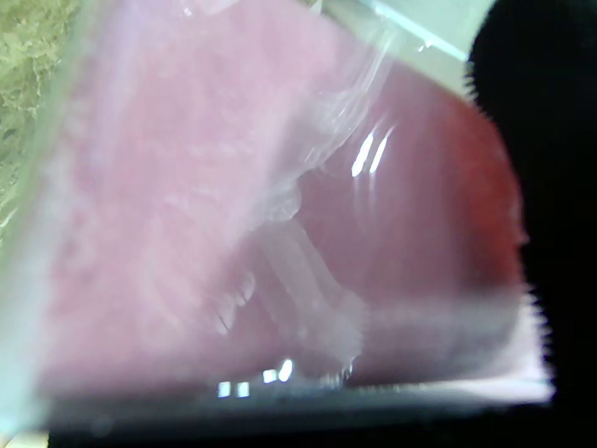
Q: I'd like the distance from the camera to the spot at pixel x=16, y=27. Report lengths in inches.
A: About 4.7 in.
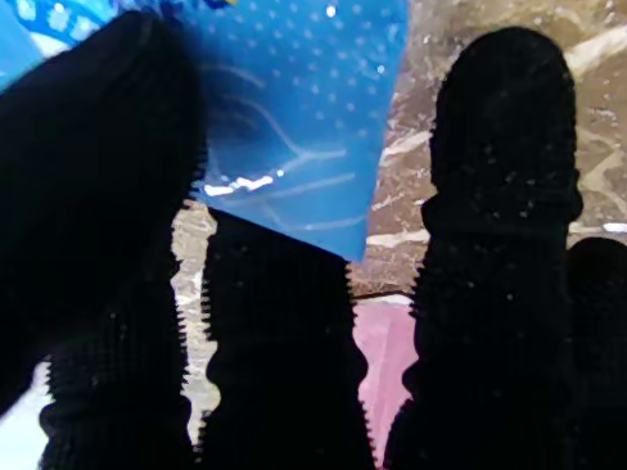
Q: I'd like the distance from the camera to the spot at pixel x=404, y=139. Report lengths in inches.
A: About 6.0 in.
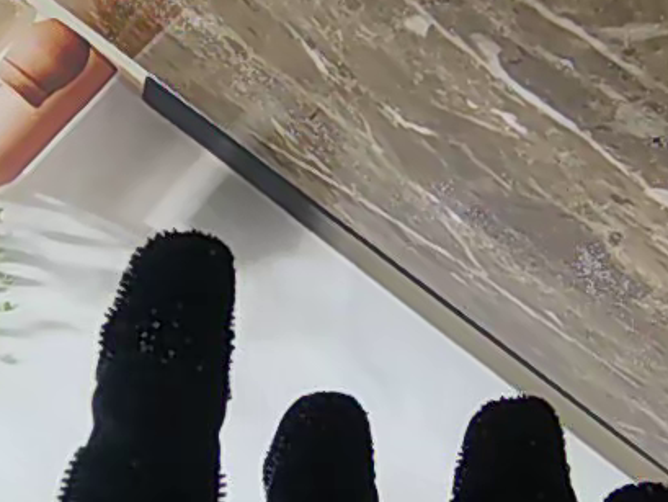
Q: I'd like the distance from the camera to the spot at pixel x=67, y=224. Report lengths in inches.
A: About 28.0 in.
